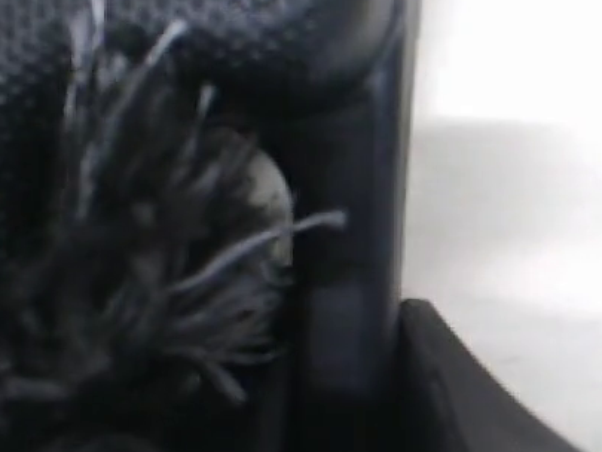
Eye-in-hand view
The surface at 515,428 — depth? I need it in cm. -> Roughly 7.8 cm from the viewpoint.
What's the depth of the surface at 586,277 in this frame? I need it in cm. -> Somewhere near 12.6 cm.
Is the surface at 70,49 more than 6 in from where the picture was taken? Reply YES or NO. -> NO.
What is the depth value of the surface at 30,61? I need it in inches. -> About 3.2 in.
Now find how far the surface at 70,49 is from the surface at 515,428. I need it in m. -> Roughly 0.063 m.
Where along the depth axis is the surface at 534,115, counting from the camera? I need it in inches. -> Roughly 4.9 in.
